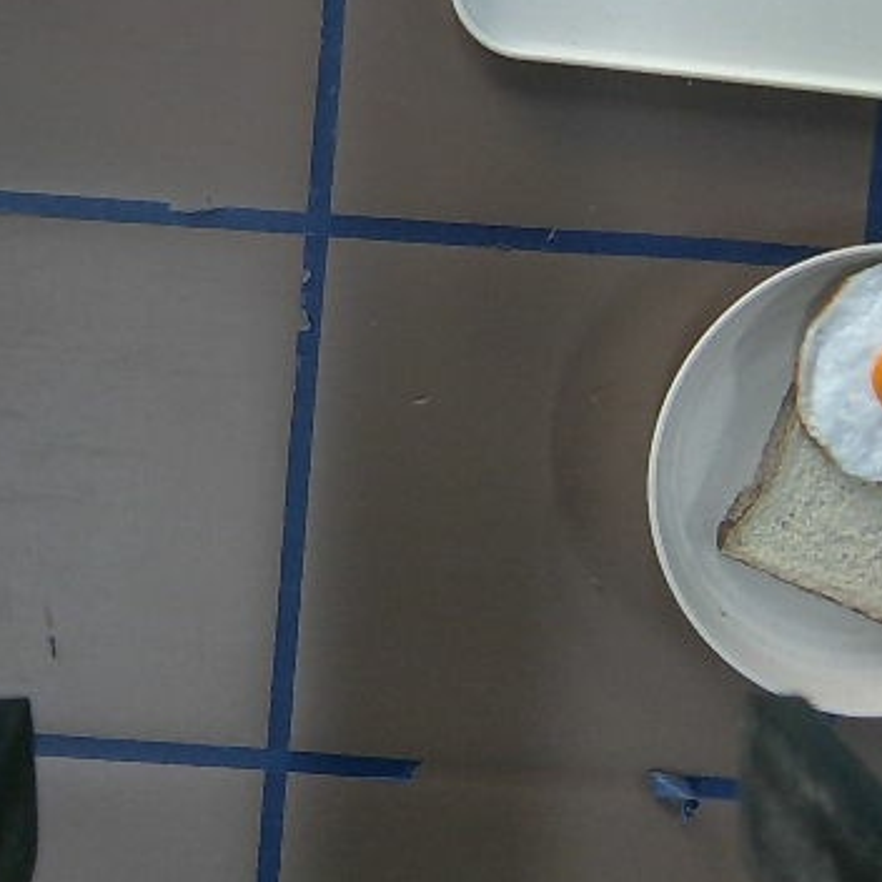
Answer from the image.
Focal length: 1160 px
**Question:** How far should I advance the hand so its fingertips are level with the plate near (785, 637)? [cm] Return JSON.
**Answer:** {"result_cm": 33}

**Question:** Estimate how far the plate near (785, 637) sits to the left or right of the gripper tips. [cm] Return JSON. Count right as positive.
**Answer:** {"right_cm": 20}

